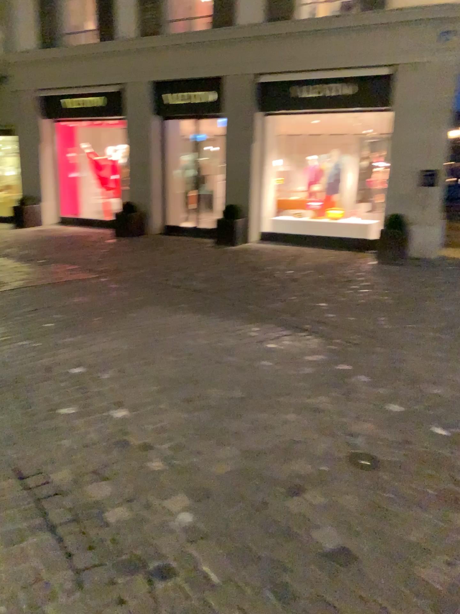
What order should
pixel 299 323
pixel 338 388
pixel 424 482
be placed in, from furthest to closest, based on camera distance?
1. pixel 299 323
2. pixel 338 388
3. pixel 424 482

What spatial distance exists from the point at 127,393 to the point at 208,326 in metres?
1.50

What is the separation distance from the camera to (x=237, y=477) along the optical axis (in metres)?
2.22

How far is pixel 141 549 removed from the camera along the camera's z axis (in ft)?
5.95

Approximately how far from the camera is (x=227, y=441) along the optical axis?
252 cm

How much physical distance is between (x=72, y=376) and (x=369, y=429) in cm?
189

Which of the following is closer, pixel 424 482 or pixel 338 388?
pixel 424 482

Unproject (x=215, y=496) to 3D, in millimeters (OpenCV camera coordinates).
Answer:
(-55, 808, 2086)

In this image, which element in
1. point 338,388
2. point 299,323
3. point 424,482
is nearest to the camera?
point 424,482

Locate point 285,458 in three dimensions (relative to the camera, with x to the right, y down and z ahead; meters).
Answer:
(0.26, 0.74, 2.38)

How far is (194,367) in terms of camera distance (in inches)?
137

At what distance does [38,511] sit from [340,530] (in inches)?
46.5

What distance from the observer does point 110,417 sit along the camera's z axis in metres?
2.77

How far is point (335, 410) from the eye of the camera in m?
2.90

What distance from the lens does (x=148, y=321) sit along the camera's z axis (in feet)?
14.9

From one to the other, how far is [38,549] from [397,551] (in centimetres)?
128

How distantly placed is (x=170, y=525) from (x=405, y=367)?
2261mm

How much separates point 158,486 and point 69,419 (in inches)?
32.7

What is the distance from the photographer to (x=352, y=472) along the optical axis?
228 cm

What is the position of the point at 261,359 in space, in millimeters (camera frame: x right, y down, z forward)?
(233, 432, 3672)

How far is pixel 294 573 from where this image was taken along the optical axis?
1697mm

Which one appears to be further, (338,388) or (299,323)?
(299,323)
